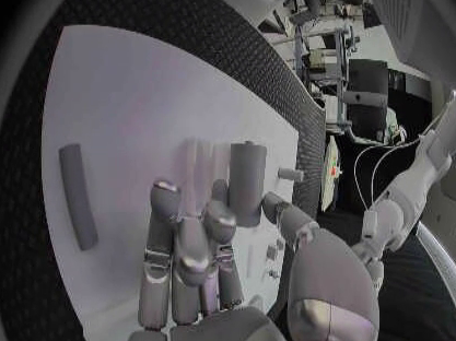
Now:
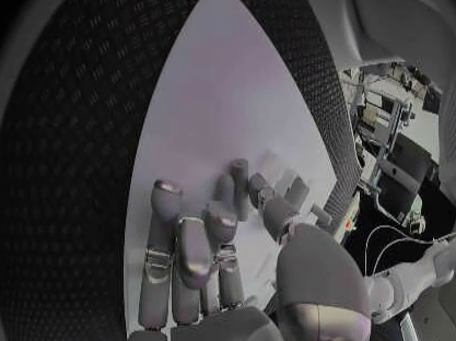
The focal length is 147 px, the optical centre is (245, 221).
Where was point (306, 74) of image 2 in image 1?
[209, 42]
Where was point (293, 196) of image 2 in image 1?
[243, 173]
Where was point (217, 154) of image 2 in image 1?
[133, 181]
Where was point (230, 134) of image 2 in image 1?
[138, 153]
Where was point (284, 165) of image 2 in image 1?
[223, 147]
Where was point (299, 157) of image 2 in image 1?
[238, 130]
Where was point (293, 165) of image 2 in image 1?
[235, 141]
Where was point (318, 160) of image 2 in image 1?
[266, 121]
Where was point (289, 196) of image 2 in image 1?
[238, 175]
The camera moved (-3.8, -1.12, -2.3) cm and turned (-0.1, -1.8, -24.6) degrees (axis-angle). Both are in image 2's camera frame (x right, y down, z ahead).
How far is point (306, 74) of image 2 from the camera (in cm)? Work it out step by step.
In image 1: (209, 42)
Lens distortion: too large to triangulate
Depth: about 12.4 cm
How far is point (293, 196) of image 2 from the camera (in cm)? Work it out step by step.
In image 1: (243, 173)
Lens distortion: too large to triangulate
Depth: about 16.6 cm
